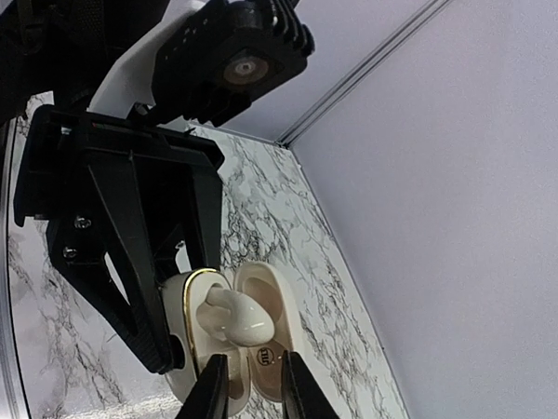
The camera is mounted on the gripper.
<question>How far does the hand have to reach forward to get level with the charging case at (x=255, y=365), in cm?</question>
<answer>Approx. 1 cm</answer>
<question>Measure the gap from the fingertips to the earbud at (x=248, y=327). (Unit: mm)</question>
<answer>Approx. 15 mm</answer>
